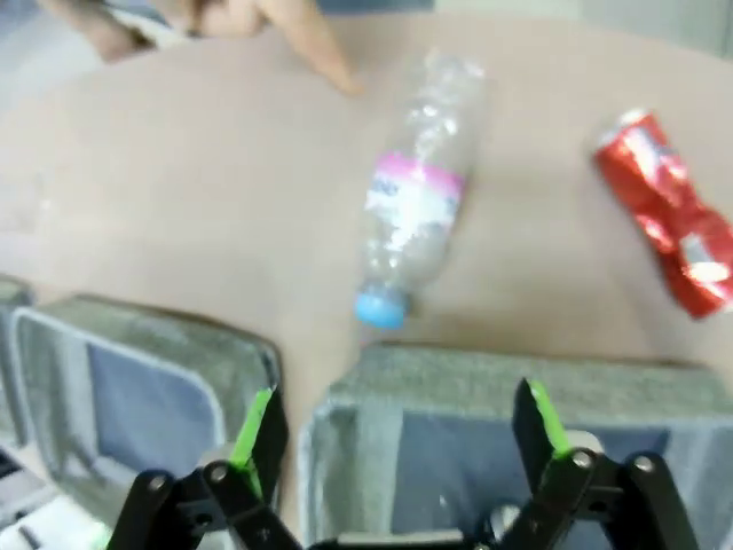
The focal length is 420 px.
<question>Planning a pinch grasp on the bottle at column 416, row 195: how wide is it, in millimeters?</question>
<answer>~54 mm</answer>
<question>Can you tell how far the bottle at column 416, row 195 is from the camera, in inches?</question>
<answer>~8.9 in</answer>
